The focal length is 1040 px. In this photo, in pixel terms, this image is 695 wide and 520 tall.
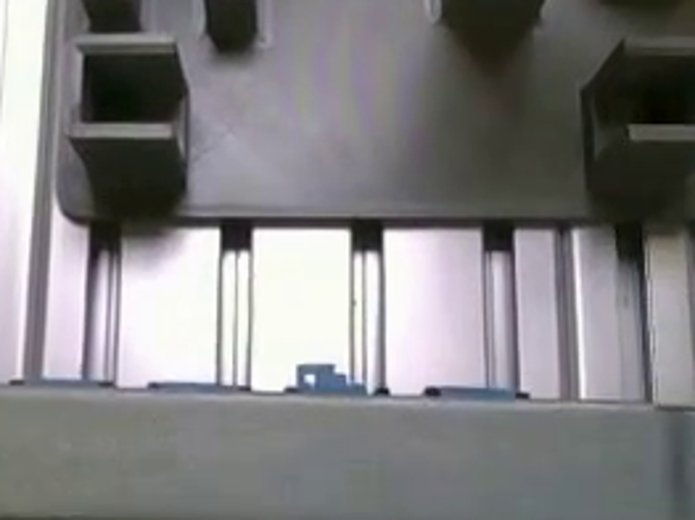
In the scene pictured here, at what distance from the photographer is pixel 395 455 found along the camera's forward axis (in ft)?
0.420

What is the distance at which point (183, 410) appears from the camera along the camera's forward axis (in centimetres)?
12.7

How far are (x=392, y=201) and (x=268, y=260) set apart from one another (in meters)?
0.041

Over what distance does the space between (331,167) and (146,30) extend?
7.1 cm

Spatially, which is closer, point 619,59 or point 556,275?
point 619,59

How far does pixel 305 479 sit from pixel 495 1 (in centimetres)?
22.1

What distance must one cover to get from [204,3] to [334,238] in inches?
3.09

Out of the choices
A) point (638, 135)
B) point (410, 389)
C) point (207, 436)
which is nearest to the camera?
point (207, 436)

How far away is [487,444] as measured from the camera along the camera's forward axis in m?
0.129

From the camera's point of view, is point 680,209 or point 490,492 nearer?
point 490,492

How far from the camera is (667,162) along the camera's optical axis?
298 millimetres

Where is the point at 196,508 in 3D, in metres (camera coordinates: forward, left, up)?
(0.125, 0.018, -0.030)

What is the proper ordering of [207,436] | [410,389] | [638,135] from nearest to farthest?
[207,436], [638,135], [410,389]

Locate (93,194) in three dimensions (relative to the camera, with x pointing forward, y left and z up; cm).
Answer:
(30.5, 7.5, 1.9)

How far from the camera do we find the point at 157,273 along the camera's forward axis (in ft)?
1.009

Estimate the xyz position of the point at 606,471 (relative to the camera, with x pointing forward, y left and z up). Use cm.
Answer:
(13.0, -3.2, -2.6)

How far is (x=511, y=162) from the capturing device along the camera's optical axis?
1.051 ft

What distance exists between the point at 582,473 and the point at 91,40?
0.637 ft

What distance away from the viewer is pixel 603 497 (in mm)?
129

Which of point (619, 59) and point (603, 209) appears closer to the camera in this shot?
point (619, 59)

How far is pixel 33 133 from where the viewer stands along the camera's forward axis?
0.313 meters

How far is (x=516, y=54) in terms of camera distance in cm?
32.9

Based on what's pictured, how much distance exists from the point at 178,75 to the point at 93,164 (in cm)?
3.4
